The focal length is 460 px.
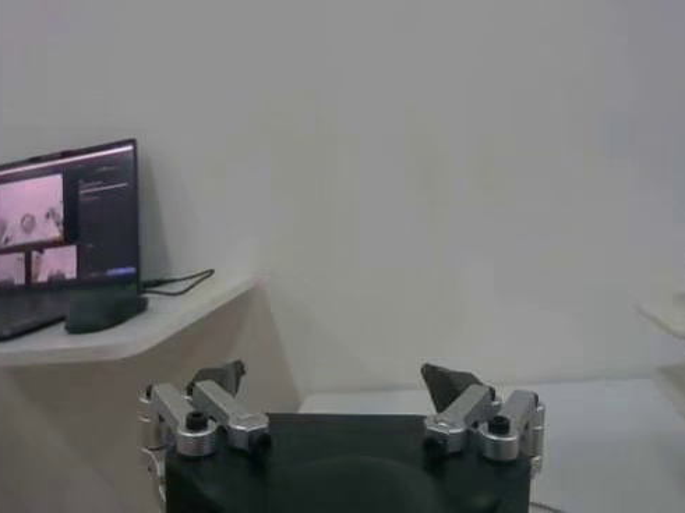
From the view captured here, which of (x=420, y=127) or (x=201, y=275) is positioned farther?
(x=201, y=275)

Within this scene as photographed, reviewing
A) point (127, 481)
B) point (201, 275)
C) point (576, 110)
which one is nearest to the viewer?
point (576, 110)

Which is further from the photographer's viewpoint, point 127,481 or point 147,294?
point 127,481

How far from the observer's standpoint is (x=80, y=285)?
0.751 meters

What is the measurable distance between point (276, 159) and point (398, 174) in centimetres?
19.5

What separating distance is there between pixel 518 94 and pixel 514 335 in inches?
13.68

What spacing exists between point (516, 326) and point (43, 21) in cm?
95.4

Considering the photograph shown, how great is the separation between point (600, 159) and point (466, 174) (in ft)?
0.584

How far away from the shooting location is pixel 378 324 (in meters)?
0.730

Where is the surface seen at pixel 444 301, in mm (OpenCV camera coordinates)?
(154, 69, 707)

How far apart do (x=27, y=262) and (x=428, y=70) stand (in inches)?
29.53

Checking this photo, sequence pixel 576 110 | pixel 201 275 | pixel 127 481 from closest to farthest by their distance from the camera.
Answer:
pixel 576 110, pixel 201 275, pixel 127 481

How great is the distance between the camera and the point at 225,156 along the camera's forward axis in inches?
29.51

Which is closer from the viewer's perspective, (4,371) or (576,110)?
(576,110)

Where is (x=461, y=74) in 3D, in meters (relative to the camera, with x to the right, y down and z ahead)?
(0.170, -0.262, 0.670)

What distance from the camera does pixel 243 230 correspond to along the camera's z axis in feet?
2.479

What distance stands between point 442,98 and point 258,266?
387 mm

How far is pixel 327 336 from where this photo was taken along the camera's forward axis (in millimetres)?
748

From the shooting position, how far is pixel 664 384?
1.222 ft

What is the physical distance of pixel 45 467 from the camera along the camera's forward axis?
0.878m

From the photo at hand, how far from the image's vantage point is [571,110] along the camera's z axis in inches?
25.57

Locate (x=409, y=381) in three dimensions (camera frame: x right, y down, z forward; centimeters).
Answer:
(10.5, 19.7, 73.0)

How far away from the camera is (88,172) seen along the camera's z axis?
0.767m
